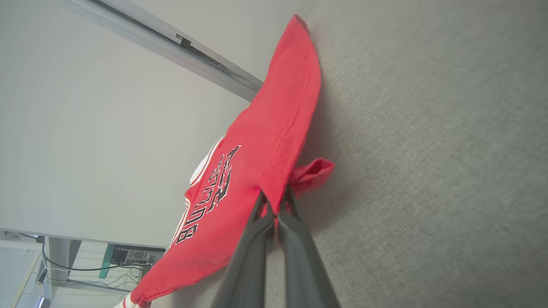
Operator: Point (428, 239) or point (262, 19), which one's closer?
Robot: point (428, 239)
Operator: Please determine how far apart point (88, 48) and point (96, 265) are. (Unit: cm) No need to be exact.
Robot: 110 centimeters
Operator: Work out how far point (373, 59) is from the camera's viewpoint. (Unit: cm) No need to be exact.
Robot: 16 centimeters
